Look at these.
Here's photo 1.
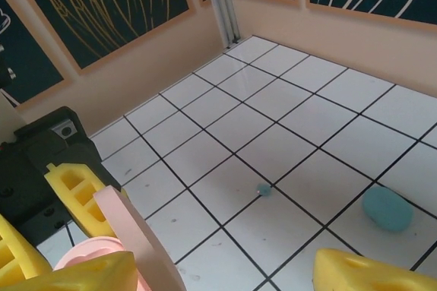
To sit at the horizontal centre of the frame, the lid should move right.
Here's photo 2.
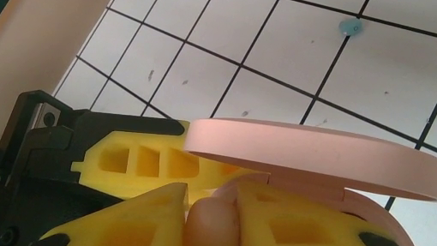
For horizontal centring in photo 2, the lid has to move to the left.
